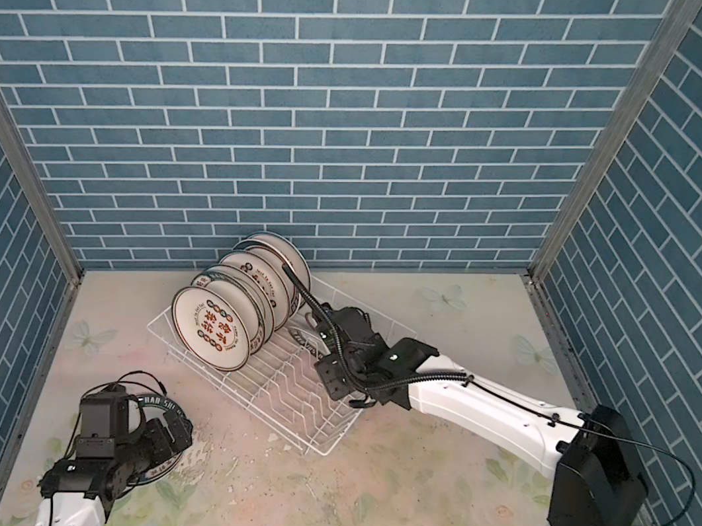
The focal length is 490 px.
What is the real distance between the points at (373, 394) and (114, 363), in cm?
65.8
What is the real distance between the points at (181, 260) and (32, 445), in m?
0.543
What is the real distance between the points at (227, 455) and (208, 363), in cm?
20.6
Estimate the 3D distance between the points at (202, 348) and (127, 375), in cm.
28.8
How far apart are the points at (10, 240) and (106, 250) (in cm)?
24.7
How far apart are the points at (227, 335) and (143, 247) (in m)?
0.403
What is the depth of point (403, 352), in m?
0.621
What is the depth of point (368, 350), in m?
0.653
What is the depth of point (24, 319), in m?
1.038
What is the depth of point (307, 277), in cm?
103.0
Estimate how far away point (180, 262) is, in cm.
125.4
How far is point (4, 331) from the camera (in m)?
0.964
